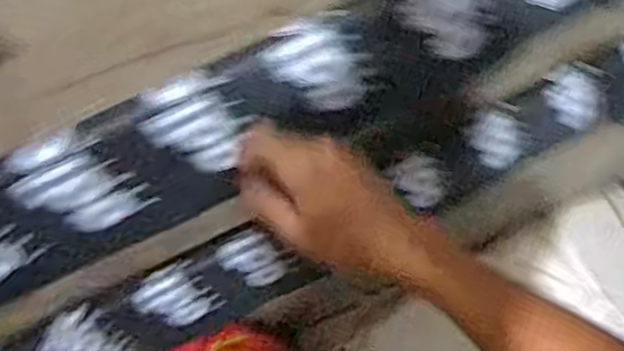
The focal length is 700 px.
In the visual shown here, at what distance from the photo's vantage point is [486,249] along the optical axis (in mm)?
1480

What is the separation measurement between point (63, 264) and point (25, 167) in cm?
15.0

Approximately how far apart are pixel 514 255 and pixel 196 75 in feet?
3.320

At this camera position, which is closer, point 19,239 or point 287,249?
point 19,239

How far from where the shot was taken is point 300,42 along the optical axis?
656 millimetres

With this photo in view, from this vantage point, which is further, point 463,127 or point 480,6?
point 463,127

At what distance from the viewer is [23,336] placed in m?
0.973

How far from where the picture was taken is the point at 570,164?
1473mm

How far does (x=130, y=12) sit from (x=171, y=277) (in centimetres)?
39.1

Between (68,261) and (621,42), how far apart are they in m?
0.720

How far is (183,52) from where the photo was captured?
2.396 ft

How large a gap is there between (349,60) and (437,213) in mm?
381

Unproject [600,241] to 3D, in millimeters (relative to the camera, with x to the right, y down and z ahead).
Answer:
(633, 148, 1453)

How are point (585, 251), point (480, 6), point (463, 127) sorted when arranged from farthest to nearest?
point (585, 251)
point (463, 127)
point (480, 6)

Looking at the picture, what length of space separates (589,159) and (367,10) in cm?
99.2

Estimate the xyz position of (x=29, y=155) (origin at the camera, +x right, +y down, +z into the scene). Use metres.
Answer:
(-0.233, -0.019, 0.656)

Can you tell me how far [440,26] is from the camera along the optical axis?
2.222ft

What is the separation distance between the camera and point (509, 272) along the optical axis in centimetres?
146.2

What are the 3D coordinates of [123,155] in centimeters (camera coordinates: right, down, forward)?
(-16.8, -2.0, 69.1)

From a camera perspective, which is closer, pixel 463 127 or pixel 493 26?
pixel 493 26

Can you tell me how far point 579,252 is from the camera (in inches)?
57.12

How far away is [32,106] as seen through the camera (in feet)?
2.324

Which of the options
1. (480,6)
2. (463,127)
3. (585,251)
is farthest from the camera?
(585,251)
